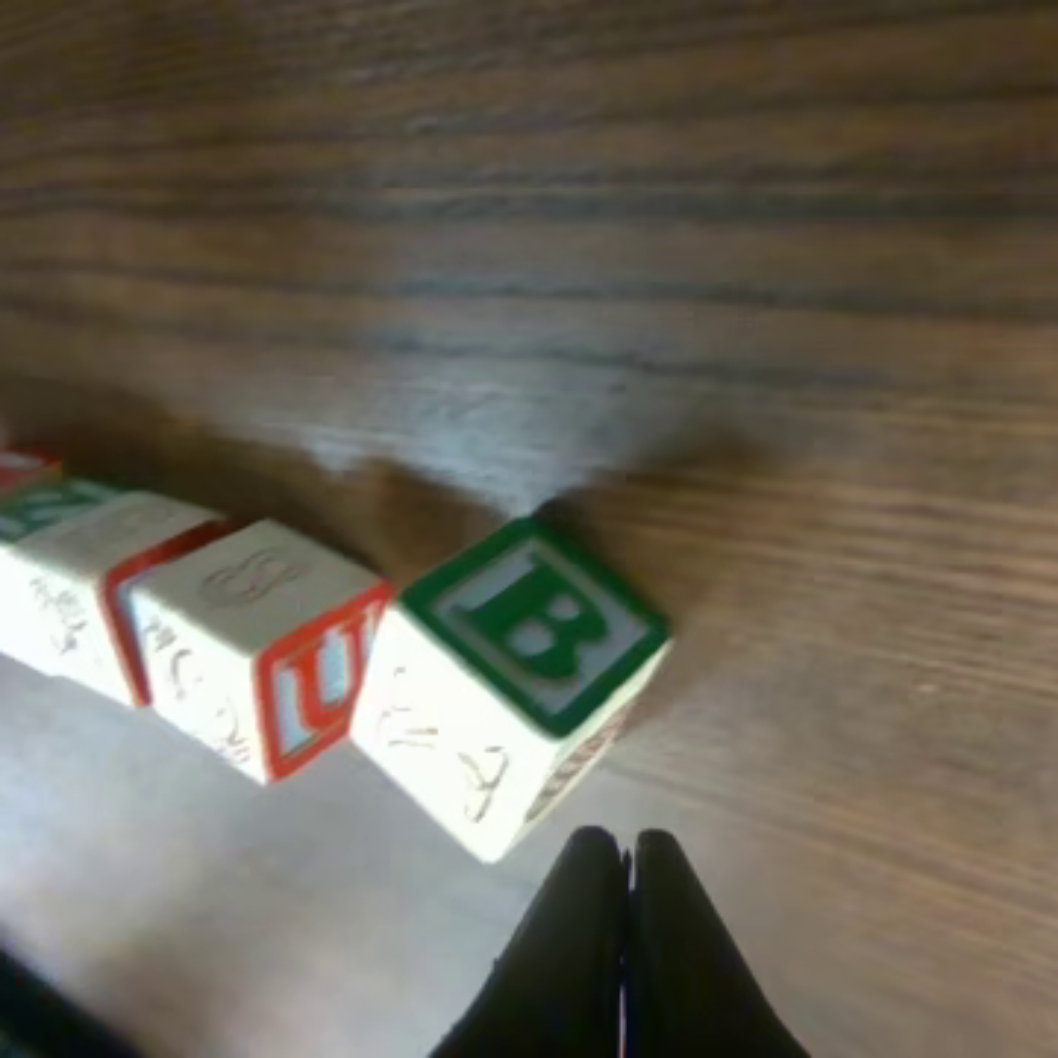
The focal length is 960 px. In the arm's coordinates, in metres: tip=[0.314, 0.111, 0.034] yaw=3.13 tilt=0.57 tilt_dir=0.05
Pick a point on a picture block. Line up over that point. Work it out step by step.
Picture block: at (518, 650)
Spot straight below the gripper: (793, 667)
Gap right in the picture ~ -0.029 m
Gap up in the picture ~ 0.004 m
Picture right, in the arm's axes = (cos(yaw), sin(yaw)) = (cos(3.13), sin(3.13)) = (-1.000, 0.012)
Picture up, in the arm's axes = (-sin(yaw), cos(yaw)) = (-0.012, -1.000)
Move = gap right * picture right + gap up * picture up = -0.029 * (-1.000, 0.012) + 0.004 * (-0.012, -1.000) = (0.029, -0.004) m
Goal = tip + move = (0.314, 0.111) + (0.029, -0.004) = (0.343, 0.107) m
Length of the move = sqrt(0.029**2 + (-0.004)**2) = 0.029 m
Already lined up (within 0.02 m)? 0.029 >= 0.02, so no
